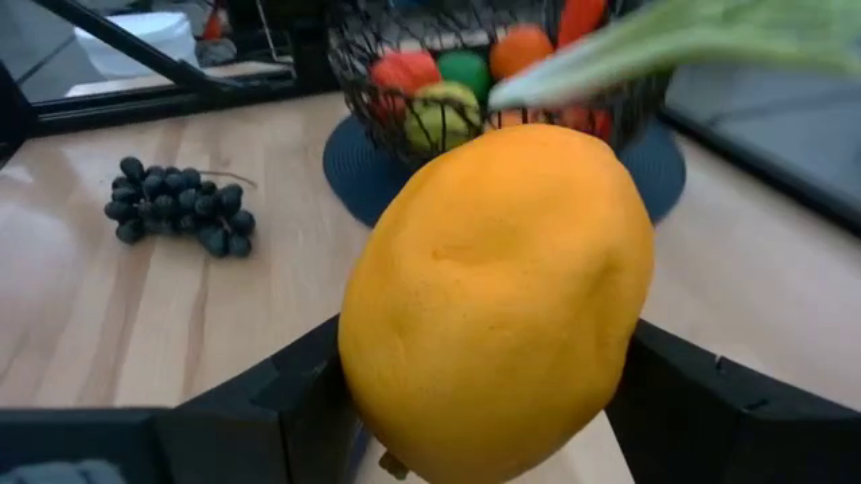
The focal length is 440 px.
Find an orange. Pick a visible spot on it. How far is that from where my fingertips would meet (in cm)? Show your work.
Where the fingertips would meet: at (473, 317), depth ≈ 10.9 cm
Orange: at (525, 47), depth ≈ 45.4 cm
Ahead = object depth − fingertip depth = 45.4 − 10.9 = 34.5 cm
Right of the fingertips ≈ 8.8 cm
Down from the fingertips ≈ -22.4 cm
Straight-line distance = √(ahead² + right² + down²) = √(34.5² + 8.8² + (-22.4)²) = 42.1 cm
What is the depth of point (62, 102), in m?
0.549
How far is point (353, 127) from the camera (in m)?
0.509
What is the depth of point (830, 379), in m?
0.250
